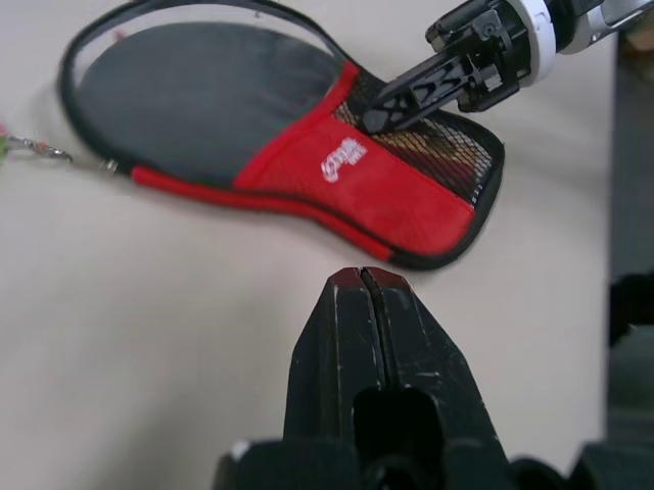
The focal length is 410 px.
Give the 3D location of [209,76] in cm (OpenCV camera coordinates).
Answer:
(-7.3, -11.1, 25.4)

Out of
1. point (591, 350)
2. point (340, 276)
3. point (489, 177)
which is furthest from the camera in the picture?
point (489, 177)

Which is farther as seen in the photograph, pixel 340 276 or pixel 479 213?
pixel 479 213

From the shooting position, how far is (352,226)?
0.654 feet

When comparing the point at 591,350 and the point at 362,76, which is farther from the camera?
the point at 362,76

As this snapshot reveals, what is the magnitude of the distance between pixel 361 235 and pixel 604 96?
0.31 m

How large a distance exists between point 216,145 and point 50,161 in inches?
3.17

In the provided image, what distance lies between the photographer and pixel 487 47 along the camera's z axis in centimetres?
20.7

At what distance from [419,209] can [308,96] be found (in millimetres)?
108

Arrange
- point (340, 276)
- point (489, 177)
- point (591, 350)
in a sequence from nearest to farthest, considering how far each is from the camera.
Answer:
point (340, 276) < point (591, 350) < point (489, 177)

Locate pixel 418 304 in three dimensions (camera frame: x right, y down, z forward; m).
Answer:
(0.017, 0.010, 0.075)

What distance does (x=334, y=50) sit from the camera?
28.9 cm

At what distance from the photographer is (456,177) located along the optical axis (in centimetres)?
22.2

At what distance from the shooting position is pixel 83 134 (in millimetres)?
212

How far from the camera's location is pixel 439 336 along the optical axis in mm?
69

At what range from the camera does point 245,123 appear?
0.23 metres

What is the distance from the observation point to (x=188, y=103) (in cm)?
23.5

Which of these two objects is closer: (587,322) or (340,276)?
(340,276)

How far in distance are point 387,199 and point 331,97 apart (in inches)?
3.45

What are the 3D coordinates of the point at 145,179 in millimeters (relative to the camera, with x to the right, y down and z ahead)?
(-87, -35, 195)

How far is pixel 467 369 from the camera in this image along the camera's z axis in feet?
0.21

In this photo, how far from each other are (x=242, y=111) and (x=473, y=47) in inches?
5.21
